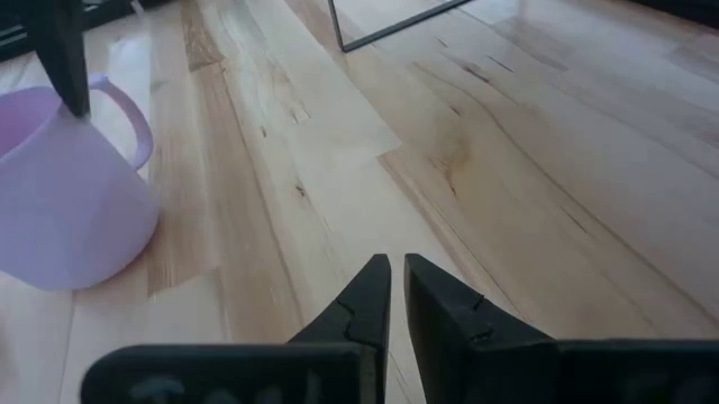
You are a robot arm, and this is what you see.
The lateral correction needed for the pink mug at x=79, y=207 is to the left.
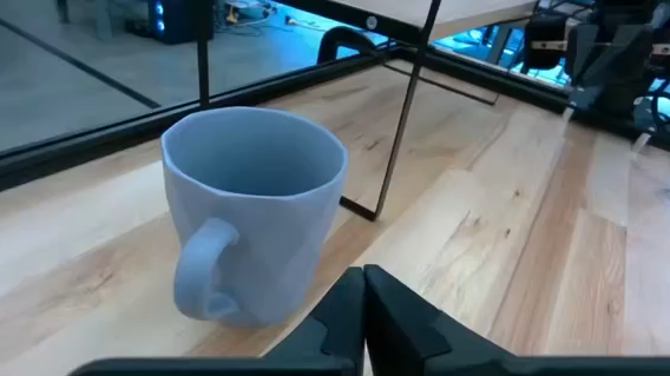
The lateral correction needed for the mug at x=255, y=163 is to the left.
